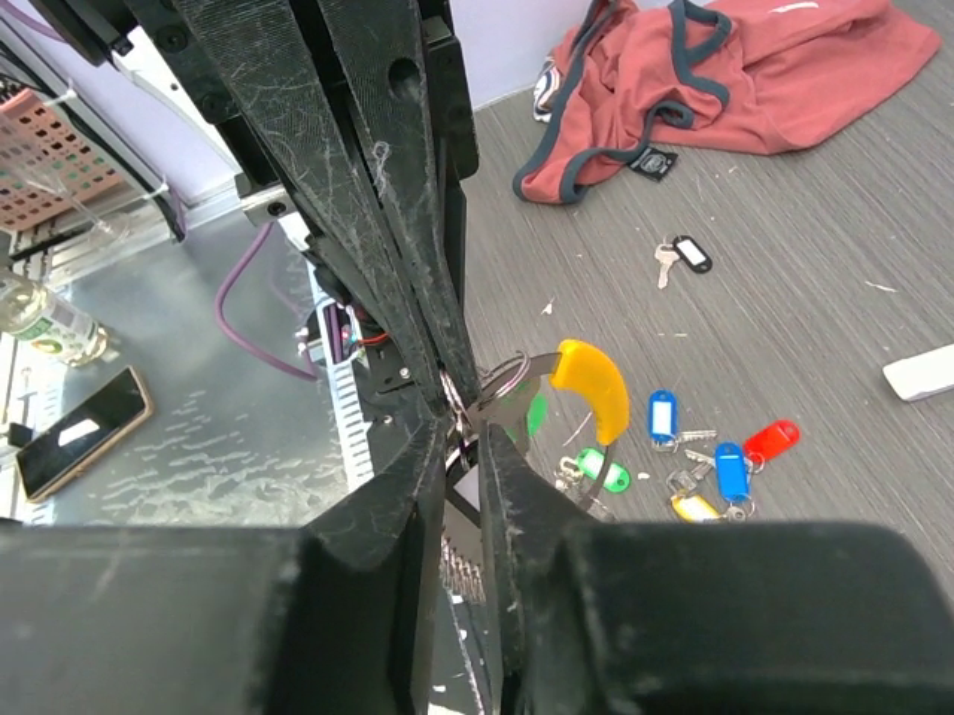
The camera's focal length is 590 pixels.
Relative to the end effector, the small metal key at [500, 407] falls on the right.
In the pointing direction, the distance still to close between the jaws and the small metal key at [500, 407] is 1.3 cm.
